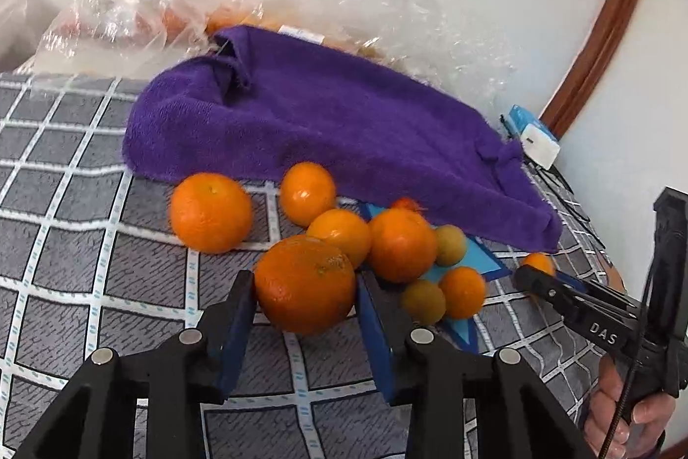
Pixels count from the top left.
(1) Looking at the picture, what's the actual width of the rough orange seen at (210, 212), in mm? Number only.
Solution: 39
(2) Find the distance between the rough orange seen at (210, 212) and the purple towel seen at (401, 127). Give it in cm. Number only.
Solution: 23.7
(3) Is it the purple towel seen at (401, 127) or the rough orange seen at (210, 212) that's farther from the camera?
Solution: purple towel
